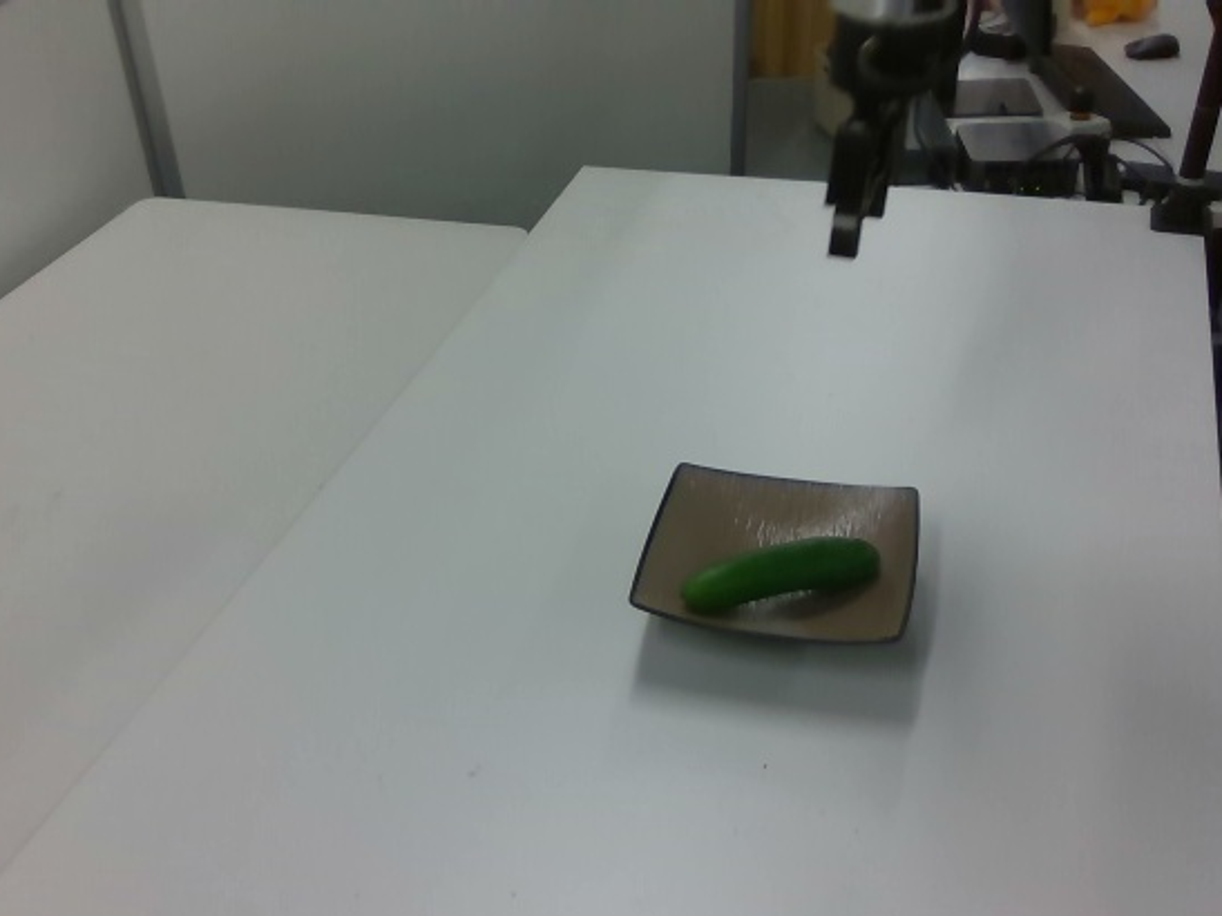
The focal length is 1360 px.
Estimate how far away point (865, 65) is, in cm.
95.9
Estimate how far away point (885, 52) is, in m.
0.949
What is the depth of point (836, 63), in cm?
97.9
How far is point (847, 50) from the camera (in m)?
0.963
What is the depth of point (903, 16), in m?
0.928
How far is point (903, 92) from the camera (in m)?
0.964
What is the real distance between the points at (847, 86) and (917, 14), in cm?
6.7
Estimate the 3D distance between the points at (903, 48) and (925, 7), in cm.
3.0
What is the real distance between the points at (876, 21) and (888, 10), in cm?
1.8
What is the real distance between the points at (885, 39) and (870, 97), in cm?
4.0
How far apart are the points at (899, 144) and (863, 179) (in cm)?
9.5
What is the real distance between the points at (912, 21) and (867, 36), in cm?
3.1
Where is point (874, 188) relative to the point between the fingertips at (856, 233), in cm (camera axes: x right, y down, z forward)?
1.9, -4.0, 2.0
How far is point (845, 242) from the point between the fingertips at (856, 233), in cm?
5.6
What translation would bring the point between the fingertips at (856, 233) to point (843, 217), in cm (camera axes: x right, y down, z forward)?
-2.5, 0.2, -6.0
